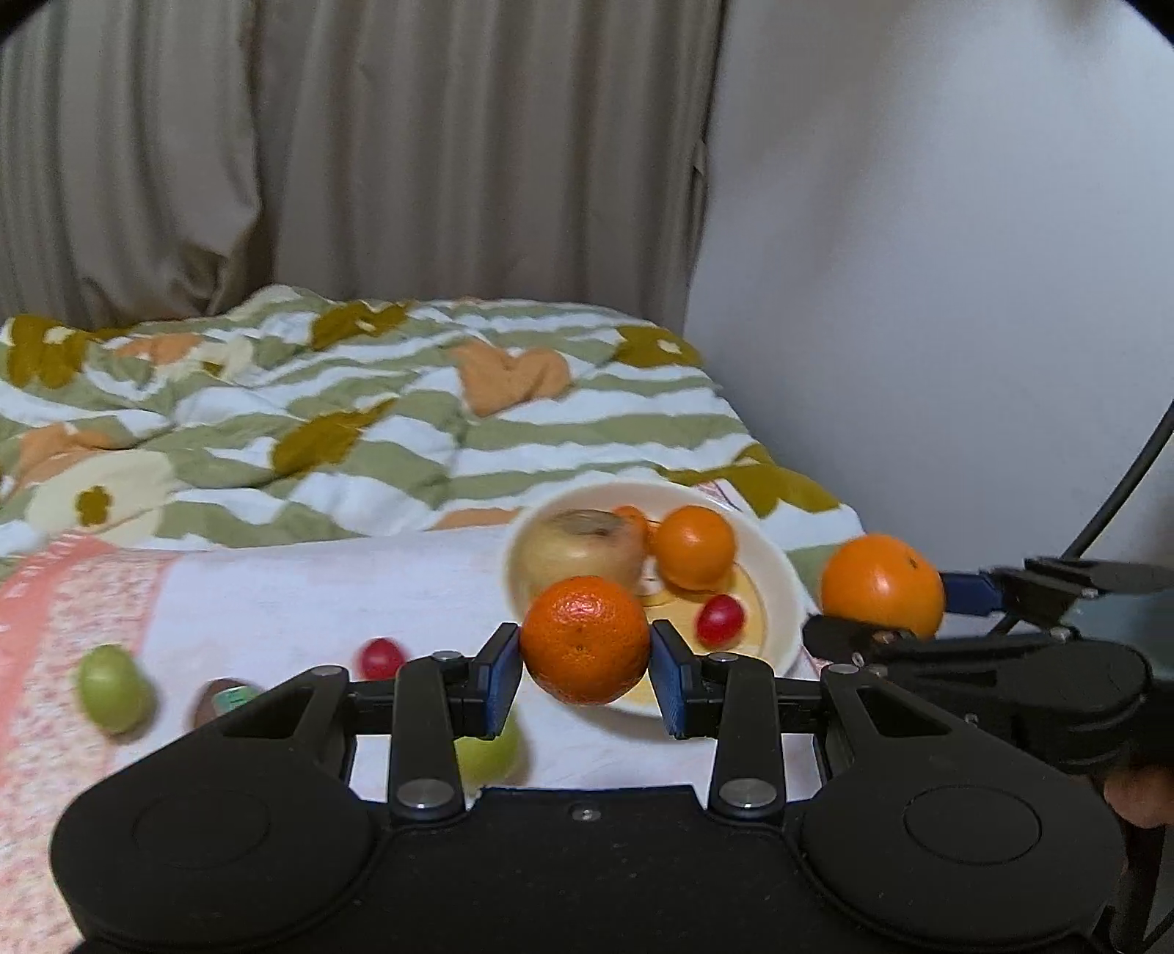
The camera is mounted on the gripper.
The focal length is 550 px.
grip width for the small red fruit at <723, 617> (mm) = 34
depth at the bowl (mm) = 377
